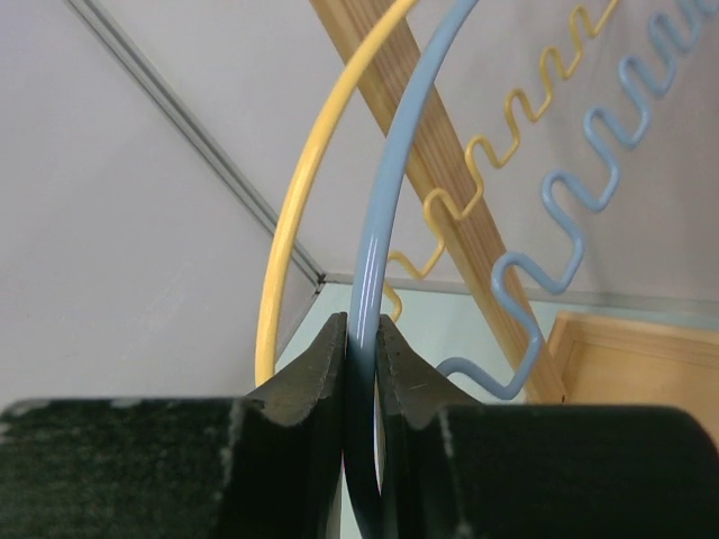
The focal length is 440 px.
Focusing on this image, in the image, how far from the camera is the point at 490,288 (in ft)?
1.129

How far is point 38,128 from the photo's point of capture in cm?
60.1

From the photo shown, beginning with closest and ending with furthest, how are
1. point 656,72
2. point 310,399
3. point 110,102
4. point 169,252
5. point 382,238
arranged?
point 310,399
point 382,238
point 656,72
point 110,102
point 169,252

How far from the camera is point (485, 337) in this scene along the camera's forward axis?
655 mm

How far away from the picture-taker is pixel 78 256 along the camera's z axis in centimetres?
64.5

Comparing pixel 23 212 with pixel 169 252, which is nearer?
pixel 23 212

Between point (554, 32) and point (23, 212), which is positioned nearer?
point (554, 32)

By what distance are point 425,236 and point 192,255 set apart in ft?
1.343

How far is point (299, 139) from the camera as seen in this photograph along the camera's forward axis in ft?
2.157

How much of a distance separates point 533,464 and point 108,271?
0.766 meters

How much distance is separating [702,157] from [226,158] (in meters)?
0.688

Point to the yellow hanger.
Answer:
[294,202]

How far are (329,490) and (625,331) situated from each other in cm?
52.2

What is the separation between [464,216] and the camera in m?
0.273

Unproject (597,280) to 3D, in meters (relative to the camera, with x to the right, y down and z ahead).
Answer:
(0.318, 0.010, 0.598)

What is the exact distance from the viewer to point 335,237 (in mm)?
843

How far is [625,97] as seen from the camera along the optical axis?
39.1cm

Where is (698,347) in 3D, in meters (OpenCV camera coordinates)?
(0.358, 0.080, 0.466)

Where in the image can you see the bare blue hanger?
(365, 271)
